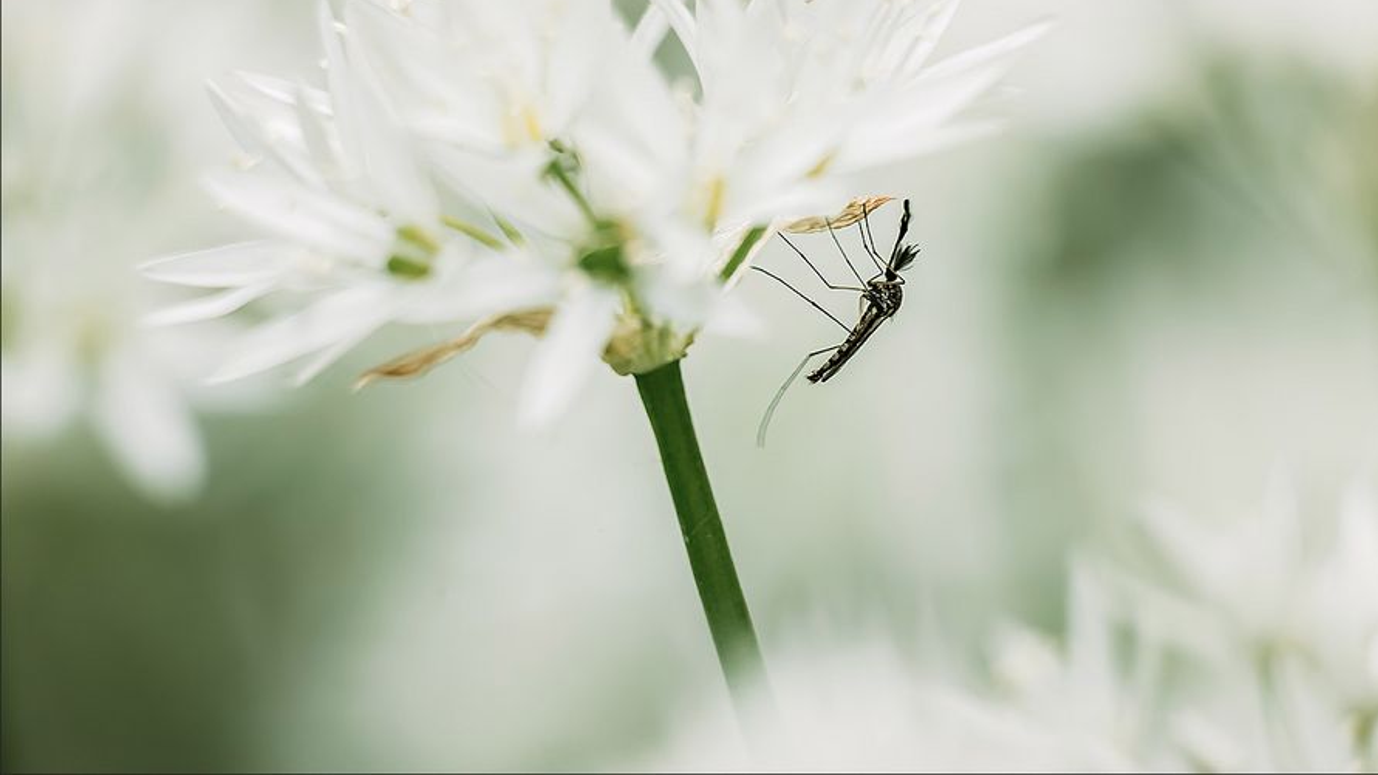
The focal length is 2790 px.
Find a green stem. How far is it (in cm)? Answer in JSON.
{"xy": [702, 534], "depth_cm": 13.6}
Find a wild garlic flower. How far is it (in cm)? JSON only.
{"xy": [565, 133], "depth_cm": 13.9}
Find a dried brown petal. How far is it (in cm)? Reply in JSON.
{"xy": [455, 345], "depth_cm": 14.3}
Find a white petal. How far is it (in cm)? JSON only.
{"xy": [308, 331], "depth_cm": 13.7}
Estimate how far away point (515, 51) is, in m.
0.141
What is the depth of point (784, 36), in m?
0.143
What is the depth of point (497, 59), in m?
0.140
